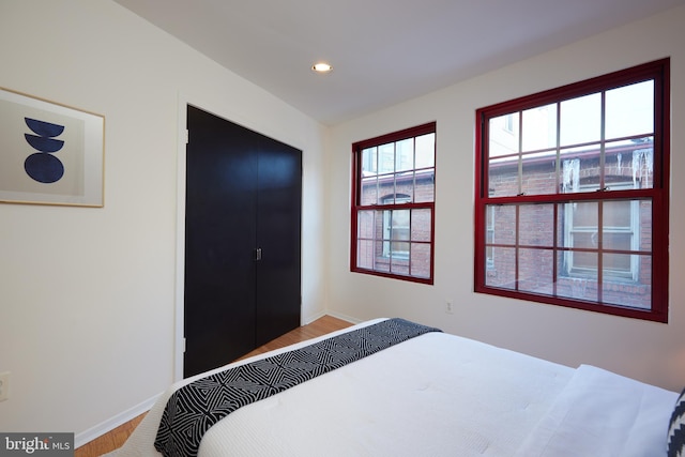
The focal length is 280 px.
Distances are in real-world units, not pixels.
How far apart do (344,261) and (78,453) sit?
2.68 m

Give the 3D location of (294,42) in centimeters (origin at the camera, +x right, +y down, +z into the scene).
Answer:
(-35, -135, 206)

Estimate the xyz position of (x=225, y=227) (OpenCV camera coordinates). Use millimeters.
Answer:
(-988, -9, 2400)

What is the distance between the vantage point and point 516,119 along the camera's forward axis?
2.44 meters

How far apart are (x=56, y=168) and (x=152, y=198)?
488mm

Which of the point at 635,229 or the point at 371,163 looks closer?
the point at 635,229

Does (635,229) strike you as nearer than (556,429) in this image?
No

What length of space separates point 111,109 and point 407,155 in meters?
2.58

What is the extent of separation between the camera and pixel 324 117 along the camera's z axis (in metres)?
3.46

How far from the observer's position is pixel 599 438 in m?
0.84

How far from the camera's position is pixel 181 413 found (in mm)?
970

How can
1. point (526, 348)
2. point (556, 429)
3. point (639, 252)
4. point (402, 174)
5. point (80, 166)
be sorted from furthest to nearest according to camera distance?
point (402, 174) → point (526, 348) → point (639, 252) → point (80, 166) → point (556, 429)

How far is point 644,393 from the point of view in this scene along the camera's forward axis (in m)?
1.04

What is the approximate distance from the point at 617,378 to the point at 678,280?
1.17 m

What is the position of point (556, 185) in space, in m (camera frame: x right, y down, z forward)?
(1.67, -0.33, 2.22)

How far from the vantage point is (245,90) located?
257cm

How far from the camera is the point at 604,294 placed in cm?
204

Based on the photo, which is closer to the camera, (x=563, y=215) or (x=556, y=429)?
(x=556, y=429)

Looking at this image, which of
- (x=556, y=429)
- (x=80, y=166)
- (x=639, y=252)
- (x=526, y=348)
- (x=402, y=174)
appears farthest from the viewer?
(x=402, y=174)

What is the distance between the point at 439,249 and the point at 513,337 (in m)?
0.94

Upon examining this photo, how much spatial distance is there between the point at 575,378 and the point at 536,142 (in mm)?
1874

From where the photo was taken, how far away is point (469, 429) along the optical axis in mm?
914

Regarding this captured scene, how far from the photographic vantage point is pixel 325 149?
3.80 metres
